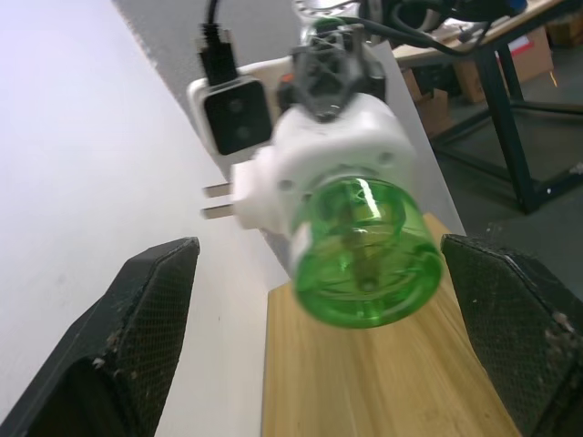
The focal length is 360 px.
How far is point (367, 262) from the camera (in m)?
0.110
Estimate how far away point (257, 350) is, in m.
0.464
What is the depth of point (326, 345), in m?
0.435
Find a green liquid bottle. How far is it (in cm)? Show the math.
Location: (367, 259)
Edges: (366, 177), (366, 327)
Apparent size = 327 - 177 = 150 px
Actual size ≈ 4.9 cm
Depth = focal length · actual size / apparent size = 360 · 4.9 / 150 = 11.8 cm
